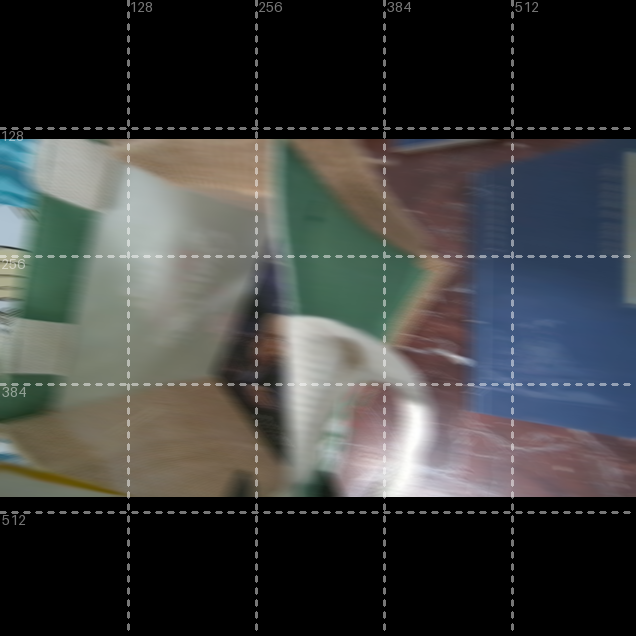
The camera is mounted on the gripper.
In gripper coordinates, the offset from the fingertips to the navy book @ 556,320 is 194 millimeters right, 4 millimeters up and 118 millimeters forward.
